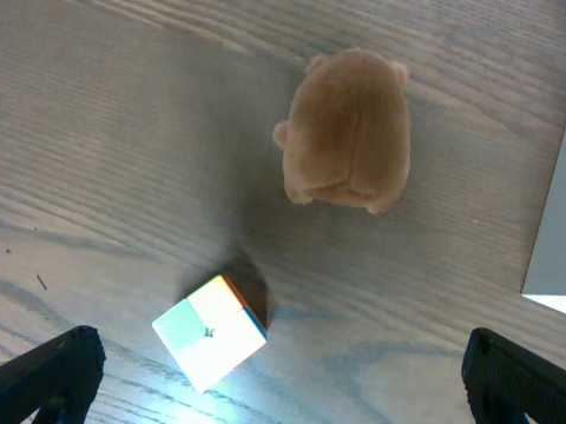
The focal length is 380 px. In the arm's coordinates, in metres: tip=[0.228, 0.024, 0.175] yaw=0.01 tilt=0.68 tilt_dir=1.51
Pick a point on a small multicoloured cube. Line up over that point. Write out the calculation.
Small multicoloured cube: at (210, 330)
Going straight down, the gripper lands at: (261, 315)
Error right in the image ≈ -0.031 m
Error up in the image ≈ -0.007 m
Image right, in the arm's axes = (cos(yaw), sin(yaw)) = (cos(0.01), sin(0.01)) = (1.000, 0.010)
Image up, in the arm's axes = (-sin(yaw), cos(yaw)) = (-0.010, 1.000)
Move = error right * image right + error up * image up = -0.031 * (1.000, 0.010) + (-0.007) * (-0.010, 1.000) = (-0.031, -0.007) m
Target = tip + move = (0.228, 0.024) + (-0.031, -0.007) = (0.197, 0.017) m
Length of the move = sqrt((-0.031)^2 + (-0.007)^2) = 0.032 m
Lined up before moving (within 0.02 m)? 0.032 >= 0.02, so no
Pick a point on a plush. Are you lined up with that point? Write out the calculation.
Plush: at (341, 137)
Going straight down, the gripper lands at: (261, 315)
Error right in the image ≈ 0.044 m
Error up in the image ≈ 0.106 m
Image right, in the arm's axes = (cos(yaw), sin(yaw)) = (cos(0.01), sin(0.01)) = (1.000, 0.010)
Image up, in the arm's axes = (-sin(yaw), cos(yaw)) = (-0.010, 1.000)
Move = error right * image right + error up * image up = 0.044 * (1.000, 0.010) + 0.106 * (-0.010, 1.000) = (0.043, 0.106) m
Target = tip + move = (0.228, 0.024) + (0.043, 0.106) = (0.271, 0.130) m
Length of the move = sqrt(0.043^2 + 0.106^2) = 0.114 m
Lined up (within 0.02 m)? 0.114 >= 0.02, so no
